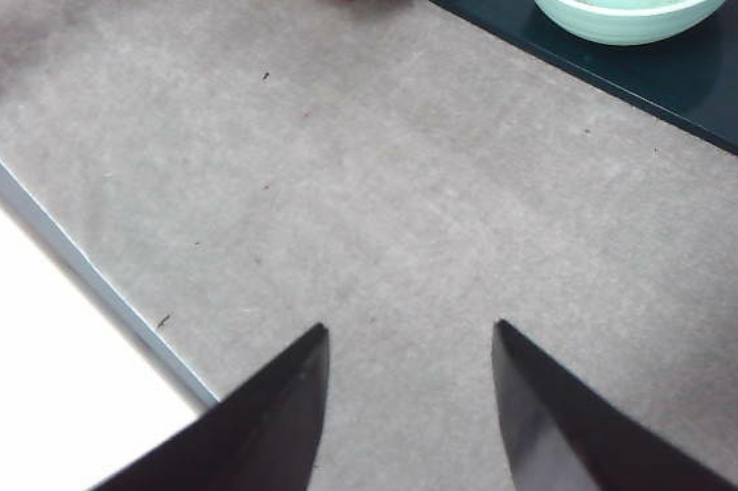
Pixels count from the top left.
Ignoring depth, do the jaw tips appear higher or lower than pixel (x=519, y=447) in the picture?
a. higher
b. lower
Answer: a.
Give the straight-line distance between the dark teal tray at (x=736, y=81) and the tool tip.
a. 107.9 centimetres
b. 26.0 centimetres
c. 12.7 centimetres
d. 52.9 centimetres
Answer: b.
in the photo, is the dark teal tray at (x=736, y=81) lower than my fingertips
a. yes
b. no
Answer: b.
